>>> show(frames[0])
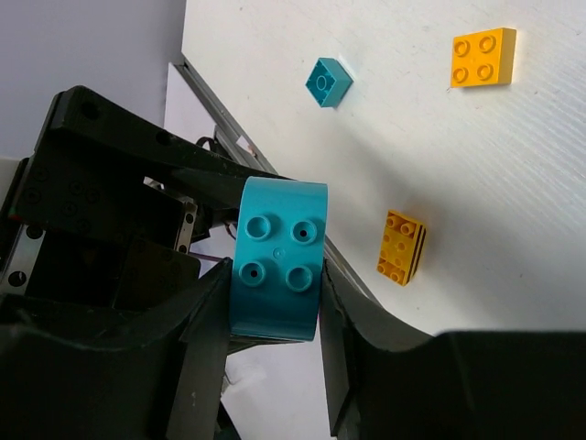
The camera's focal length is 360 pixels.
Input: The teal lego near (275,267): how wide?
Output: ~3.2 centimetres
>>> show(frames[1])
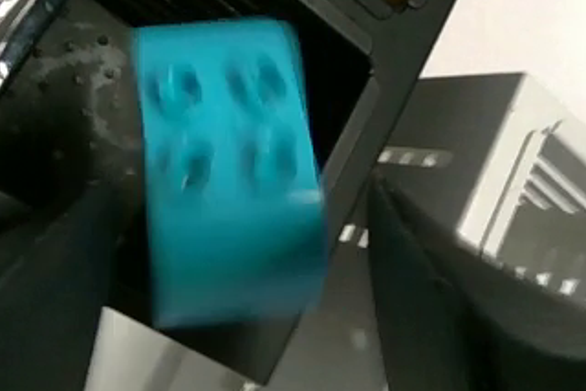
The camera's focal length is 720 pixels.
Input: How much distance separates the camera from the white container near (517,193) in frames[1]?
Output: ~21.5 centimetres
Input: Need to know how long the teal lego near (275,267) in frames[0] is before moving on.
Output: ~5.9 centimetres
